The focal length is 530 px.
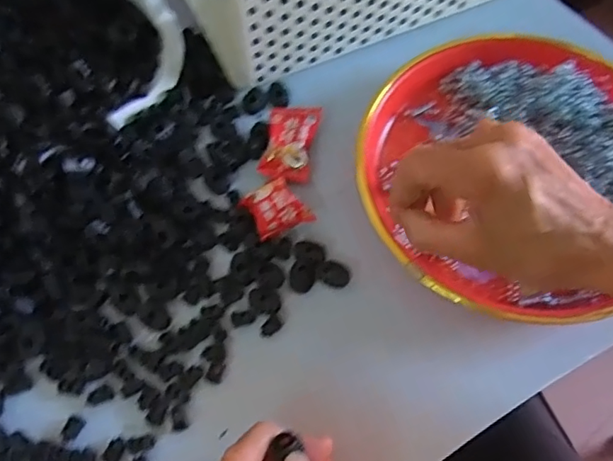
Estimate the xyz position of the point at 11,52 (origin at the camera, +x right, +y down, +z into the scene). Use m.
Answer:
(-0.200, -0.121, 0.358)

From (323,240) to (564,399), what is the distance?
39.92 inches

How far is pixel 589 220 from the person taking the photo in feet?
0.852

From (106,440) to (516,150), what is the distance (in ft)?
0.917

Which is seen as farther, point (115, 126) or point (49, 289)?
point (115, 126)

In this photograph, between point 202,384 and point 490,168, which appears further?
point 202,384

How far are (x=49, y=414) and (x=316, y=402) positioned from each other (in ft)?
0.527

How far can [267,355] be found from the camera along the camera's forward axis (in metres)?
0.338

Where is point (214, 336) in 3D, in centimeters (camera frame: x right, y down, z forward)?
(-5.9, 6.8, 34.1)

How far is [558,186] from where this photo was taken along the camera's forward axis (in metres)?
0.262

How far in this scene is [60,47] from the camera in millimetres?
367

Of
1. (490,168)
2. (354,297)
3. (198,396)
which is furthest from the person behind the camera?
(354,297)

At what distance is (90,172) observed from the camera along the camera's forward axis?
1.223 feet

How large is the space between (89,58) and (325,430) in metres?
0.296

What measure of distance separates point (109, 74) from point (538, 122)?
0.313 metres

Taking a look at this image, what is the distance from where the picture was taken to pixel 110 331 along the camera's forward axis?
0.340 metres

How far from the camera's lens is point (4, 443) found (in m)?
0.308

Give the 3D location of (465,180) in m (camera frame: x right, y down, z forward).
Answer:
(0.080, -0.025, 0.268)

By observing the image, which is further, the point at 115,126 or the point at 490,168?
the point at 115,126

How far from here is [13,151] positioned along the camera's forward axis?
1.154 feet

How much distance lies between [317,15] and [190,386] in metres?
0.264

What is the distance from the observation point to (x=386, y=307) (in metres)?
0.356

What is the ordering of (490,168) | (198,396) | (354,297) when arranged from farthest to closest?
(354,297), (198,396), (490,168)
